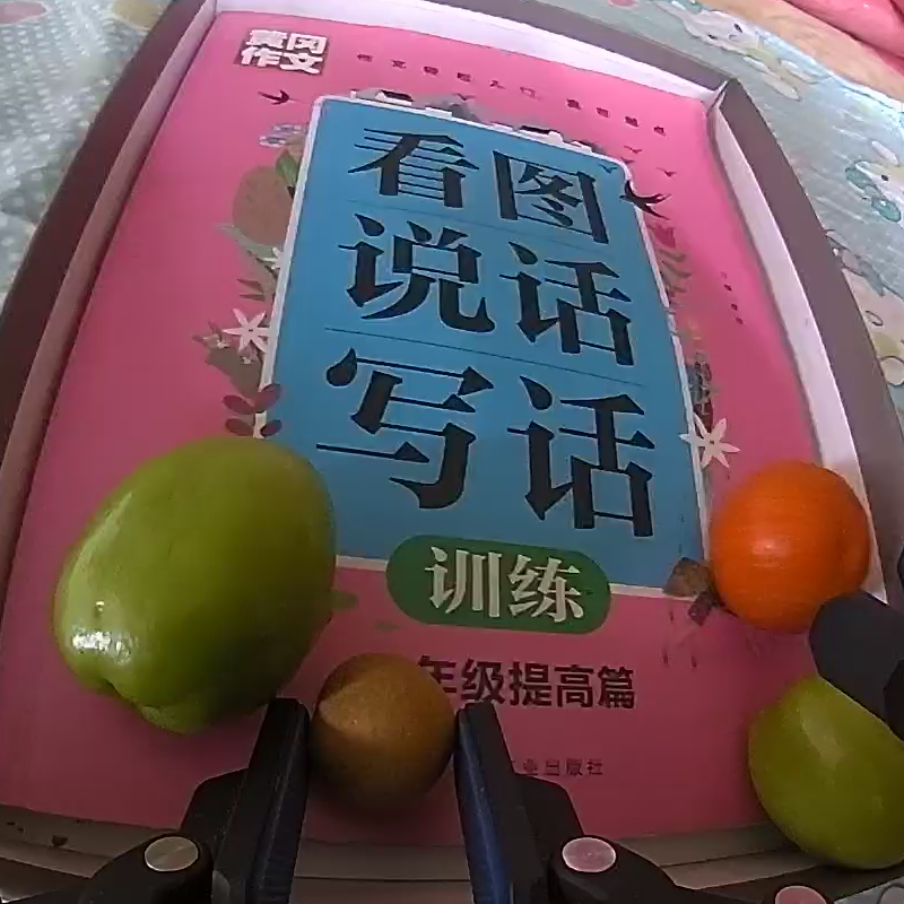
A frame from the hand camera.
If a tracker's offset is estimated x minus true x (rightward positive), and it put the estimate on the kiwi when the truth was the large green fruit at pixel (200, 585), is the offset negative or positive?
positive

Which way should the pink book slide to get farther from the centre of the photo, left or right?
left

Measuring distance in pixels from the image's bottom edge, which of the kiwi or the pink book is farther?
the pink book

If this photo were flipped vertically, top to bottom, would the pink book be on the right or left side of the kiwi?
left

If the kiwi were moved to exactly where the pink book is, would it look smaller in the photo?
yes

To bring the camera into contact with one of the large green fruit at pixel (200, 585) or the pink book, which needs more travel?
the pink book

